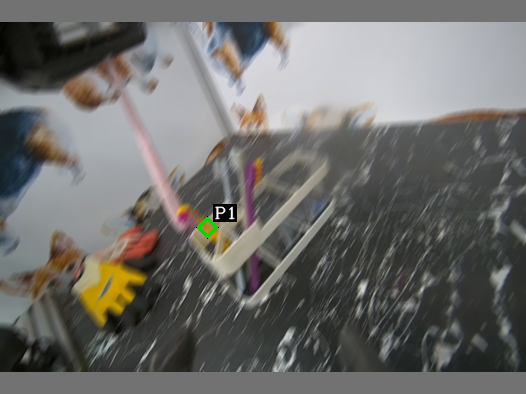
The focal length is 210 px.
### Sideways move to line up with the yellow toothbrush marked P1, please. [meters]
Left: 0.076m.

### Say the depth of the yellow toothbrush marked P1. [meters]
0.267m.

